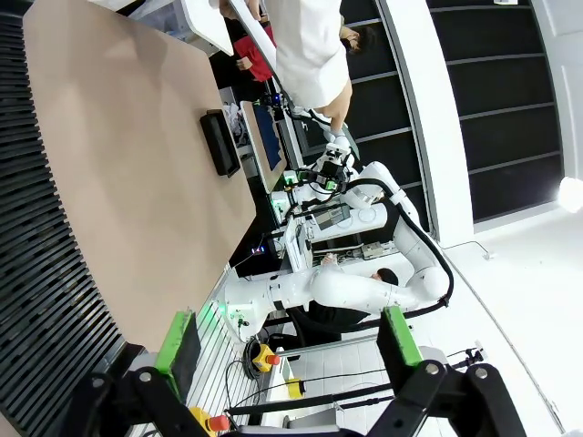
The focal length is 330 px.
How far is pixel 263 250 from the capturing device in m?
2.867

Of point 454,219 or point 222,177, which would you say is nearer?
point 222,177

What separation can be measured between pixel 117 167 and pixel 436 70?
187.98 inches

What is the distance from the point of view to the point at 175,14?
987 millimetres

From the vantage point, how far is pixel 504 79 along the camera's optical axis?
403.8 cm

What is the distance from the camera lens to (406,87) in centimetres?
429.9

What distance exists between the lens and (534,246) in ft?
12.999

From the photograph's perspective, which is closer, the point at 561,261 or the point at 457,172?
the point at 561,261

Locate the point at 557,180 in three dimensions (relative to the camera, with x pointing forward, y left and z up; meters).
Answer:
(4.542, -4.822, 0.771)

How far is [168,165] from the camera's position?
601mm

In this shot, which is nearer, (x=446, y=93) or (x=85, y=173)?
(x=85, y=173)

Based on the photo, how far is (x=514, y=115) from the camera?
4.240 meters

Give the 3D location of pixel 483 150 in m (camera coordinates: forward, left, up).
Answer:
(4.549, -3.050, 1.155)

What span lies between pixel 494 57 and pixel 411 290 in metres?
4.858

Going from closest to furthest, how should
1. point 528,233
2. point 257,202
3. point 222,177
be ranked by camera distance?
point 222,177
point 257,202
point 528,233

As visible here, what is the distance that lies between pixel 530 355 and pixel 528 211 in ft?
10.743

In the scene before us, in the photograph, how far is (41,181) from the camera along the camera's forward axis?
0.265m

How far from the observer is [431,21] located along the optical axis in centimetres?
374.8

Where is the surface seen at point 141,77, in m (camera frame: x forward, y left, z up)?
(0.544, 0.286, 0.278)

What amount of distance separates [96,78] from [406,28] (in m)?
4.638

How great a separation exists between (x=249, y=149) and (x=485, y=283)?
3522mm

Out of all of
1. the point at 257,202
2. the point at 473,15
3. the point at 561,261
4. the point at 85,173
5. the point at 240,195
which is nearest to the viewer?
the point at 85,173

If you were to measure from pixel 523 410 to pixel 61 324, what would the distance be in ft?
10.530
